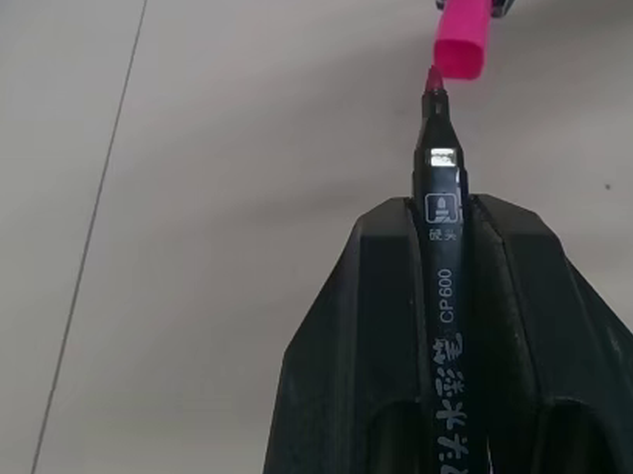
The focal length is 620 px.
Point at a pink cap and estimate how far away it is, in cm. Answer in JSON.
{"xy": [463, 31], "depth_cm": 12.5}
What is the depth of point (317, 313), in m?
0.07
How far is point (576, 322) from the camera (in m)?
0.07
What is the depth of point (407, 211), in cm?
9.2
